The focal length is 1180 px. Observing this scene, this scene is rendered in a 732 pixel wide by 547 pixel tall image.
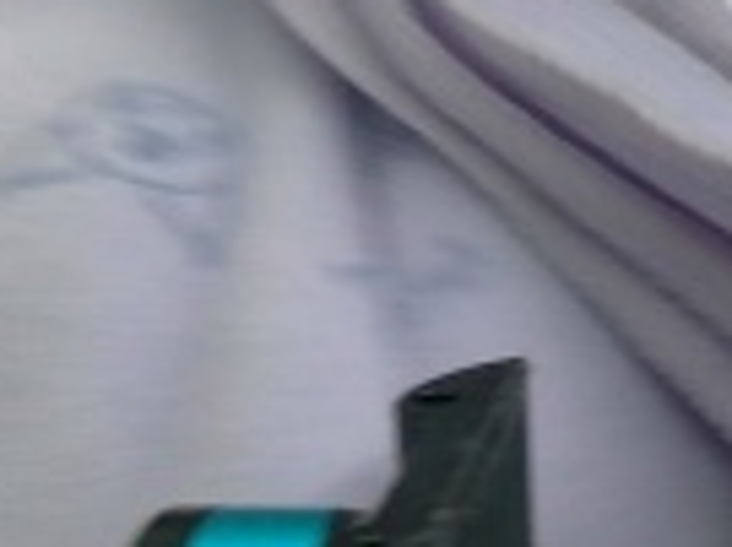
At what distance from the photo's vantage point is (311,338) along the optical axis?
189 mm

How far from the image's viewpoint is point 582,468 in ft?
0.586

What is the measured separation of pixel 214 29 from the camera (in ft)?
0.773

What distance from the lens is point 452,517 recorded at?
0.078 metres

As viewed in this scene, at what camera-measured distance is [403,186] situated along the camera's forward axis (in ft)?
0.696

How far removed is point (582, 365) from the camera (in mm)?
190

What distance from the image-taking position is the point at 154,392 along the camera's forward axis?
183mm

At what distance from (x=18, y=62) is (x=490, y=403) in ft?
0.523

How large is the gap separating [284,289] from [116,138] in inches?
1.75

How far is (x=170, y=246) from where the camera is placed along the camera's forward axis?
0.664 ft

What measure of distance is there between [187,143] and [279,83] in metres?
0.021

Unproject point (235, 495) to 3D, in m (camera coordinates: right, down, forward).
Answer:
(-0.017, 0.031, 0.171)

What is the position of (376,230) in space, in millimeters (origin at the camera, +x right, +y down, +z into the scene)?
(3, -7, 208)

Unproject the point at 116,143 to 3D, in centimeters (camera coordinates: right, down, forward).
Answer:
(-4.0, -2.1, 21.9)

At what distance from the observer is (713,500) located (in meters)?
0.177

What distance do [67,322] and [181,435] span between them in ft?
0.085
